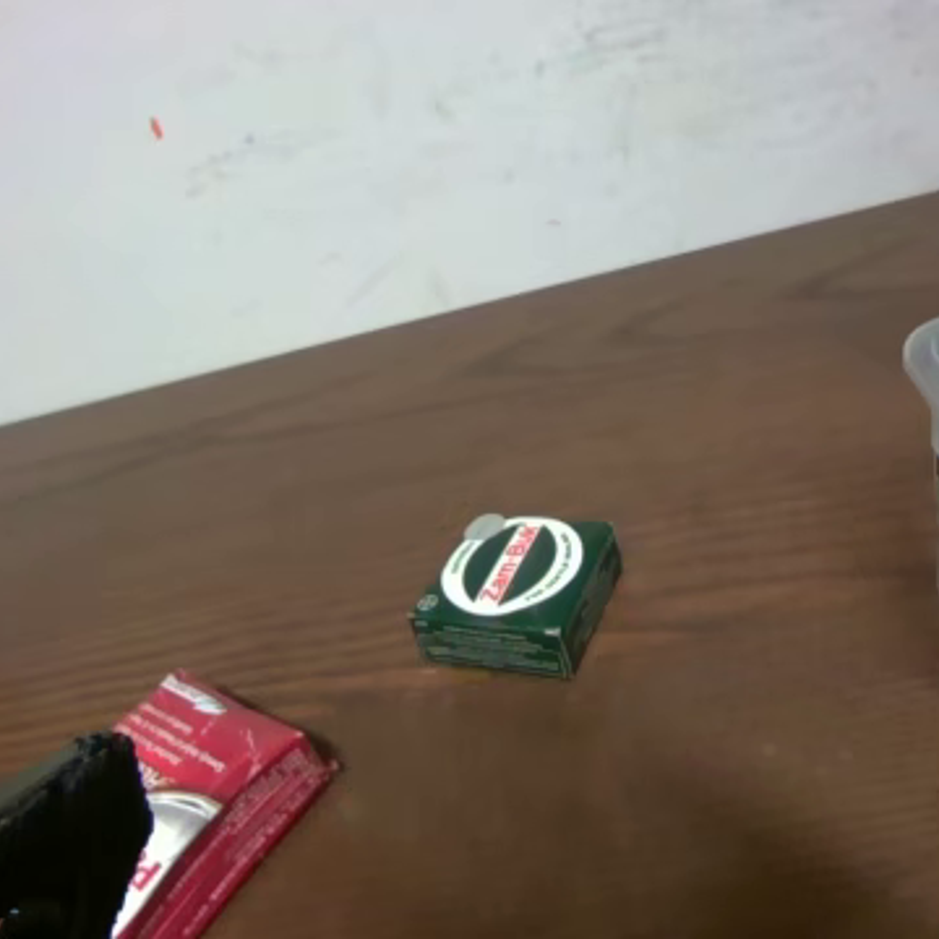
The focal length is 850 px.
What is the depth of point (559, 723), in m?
0.297
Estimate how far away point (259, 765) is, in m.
0.272
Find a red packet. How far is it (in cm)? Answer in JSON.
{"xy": [238, 770], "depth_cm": 26.9}
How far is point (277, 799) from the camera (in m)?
0.279
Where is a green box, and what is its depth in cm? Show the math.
Pixel: (509, 609)
Opposite edges: (437, 584), (606, 602)
Apparent span = sqrt((606 - 437)**2 + (602 - 584)**2) = 170 px
Actual span ~ 6.5 cm
Distance = focal length * actual span / apparent span = 850 * 6.5 / 170 = 32.5 cm
